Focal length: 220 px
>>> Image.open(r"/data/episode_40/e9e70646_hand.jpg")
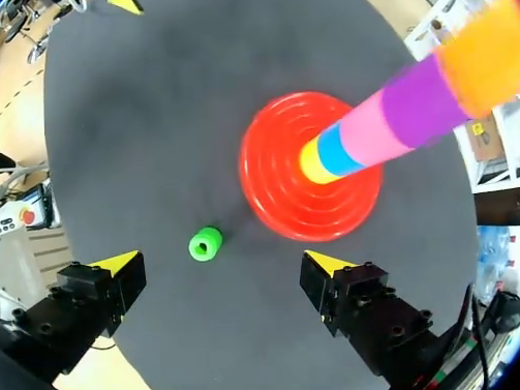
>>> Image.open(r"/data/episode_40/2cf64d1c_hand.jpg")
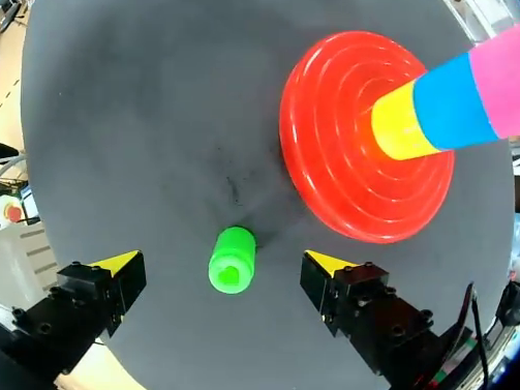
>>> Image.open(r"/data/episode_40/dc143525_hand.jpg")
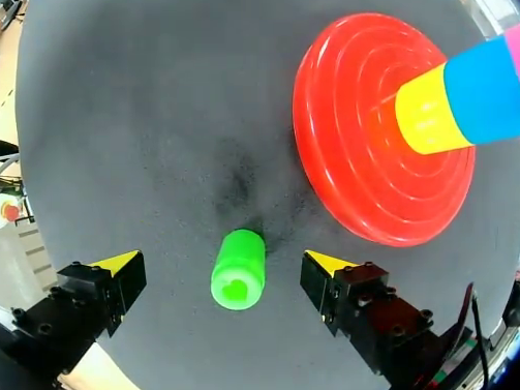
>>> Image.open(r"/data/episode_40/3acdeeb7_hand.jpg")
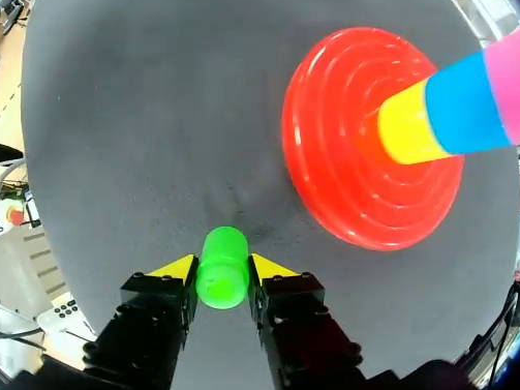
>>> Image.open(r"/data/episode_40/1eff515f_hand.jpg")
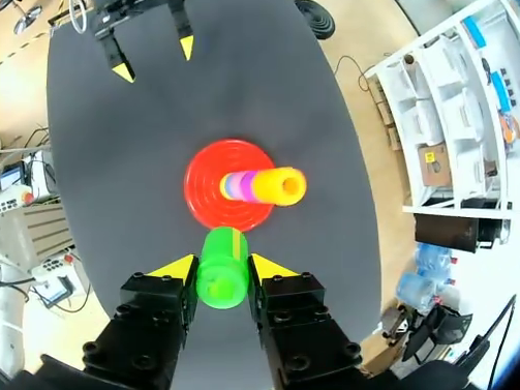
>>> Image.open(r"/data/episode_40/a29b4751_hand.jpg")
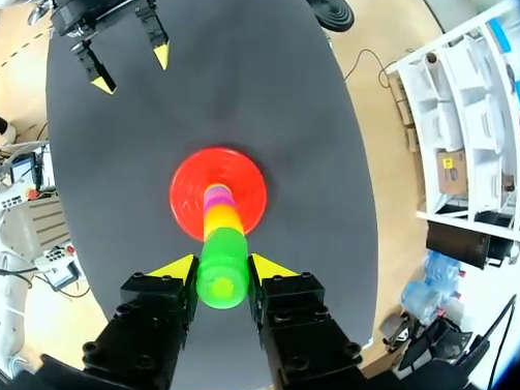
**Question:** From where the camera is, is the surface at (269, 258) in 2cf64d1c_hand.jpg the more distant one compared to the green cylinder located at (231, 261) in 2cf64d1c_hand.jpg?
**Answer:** yes

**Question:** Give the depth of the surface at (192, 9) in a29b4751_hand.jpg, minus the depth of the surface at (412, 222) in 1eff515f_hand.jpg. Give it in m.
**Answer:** -1.191 m

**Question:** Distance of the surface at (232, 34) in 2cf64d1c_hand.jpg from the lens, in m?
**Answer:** 0.141 m

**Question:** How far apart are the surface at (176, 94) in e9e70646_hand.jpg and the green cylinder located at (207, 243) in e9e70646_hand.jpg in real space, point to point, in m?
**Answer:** 0.185 m

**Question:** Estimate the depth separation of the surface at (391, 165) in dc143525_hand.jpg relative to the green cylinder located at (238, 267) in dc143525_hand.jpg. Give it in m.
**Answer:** 0.022 m

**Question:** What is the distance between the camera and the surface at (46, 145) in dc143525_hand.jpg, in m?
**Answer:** 0.128 m

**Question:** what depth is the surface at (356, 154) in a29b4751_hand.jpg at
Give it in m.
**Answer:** 0.426 m

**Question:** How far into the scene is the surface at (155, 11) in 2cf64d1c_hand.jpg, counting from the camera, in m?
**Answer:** 0.135 m

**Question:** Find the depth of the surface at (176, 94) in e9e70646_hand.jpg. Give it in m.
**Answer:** 0.236 m

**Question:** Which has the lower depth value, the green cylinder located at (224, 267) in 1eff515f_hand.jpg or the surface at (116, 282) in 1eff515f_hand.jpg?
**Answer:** the green cylinder located at (224, 267) in 1eff515f_hand.jpg

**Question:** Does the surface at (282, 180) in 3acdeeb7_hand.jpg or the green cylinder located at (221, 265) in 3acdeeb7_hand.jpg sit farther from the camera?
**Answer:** the surface at (282, 180) in 3acdeeb7_hand.jpg

